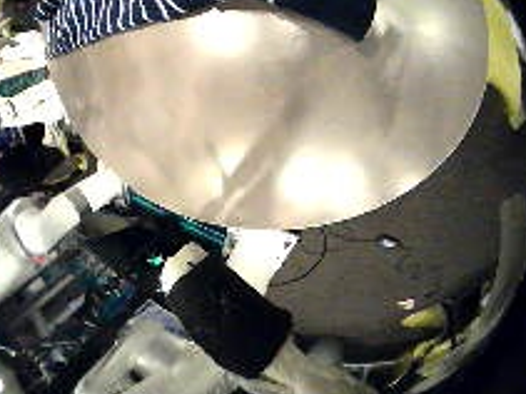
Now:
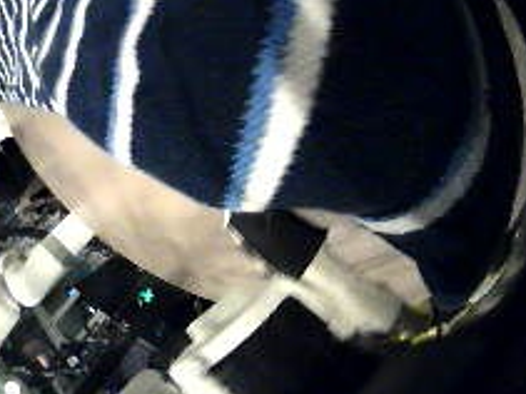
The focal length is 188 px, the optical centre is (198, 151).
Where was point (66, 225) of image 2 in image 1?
[91, 180]
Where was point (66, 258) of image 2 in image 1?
[86, 209]
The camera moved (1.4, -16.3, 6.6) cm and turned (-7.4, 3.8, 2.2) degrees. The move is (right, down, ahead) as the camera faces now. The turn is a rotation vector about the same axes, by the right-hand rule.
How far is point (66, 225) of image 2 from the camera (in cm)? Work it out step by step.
In image 1: (91, 180)
Lens distortion: too large to triangulate
Depth ≈ 41.5 cm
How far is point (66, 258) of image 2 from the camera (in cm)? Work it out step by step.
In image 1: (86, 209)
Lens distortion: too large to triangulate
Depth ≈ 38.2 cm
